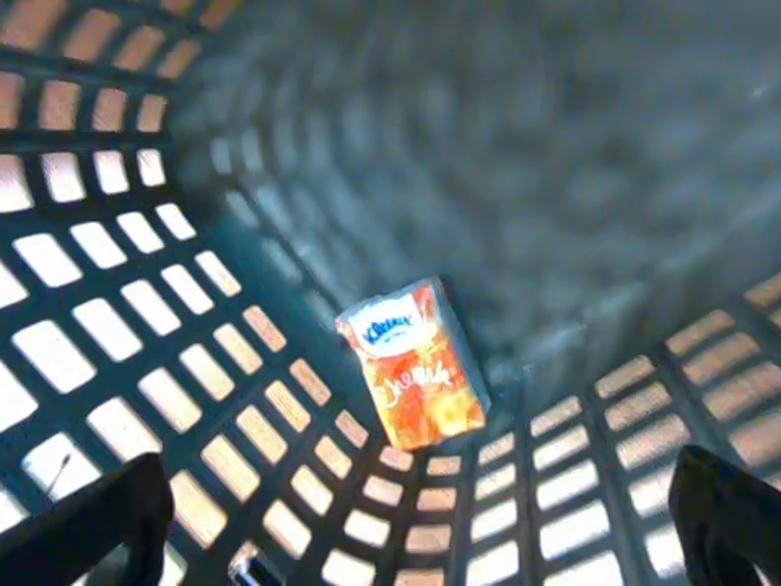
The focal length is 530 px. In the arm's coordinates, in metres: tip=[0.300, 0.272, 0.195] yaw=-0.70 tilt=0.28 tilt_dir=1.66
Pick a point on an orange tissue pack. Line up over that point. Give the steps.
Orange tissue pack: at (410, 362)
Where the gripper would land: (493, 276)
Offset right in the image ≈ -0.035 m
Offset up in the image ≈ -0.037 m
Image right, in the arm's axes = (cos(yaw), sin(yaw)) = (cos(-0.70), sin(-0.70)) = (0.765, -0.644)
Image up, in the arm's axes = (-sin(yaw), cos(yaw)) = (0.644, 0.765)
Move = offset right * image right + offset up * image up = -0.035 * (0.765, -0.644) + (-0.037) * (0.644, 0.765) = (-0.051, -0.006) m
New position = tip + move = (0.300, 0.272) + (-0.051, -0.006) = (0.249, 0.266) m
Length of the move = sqrt((-0.051)^2 + (-0.006)^2) = 0.051 m
Lined up before the move (within 0.02 m)? 0.051 >= 0.02, so no
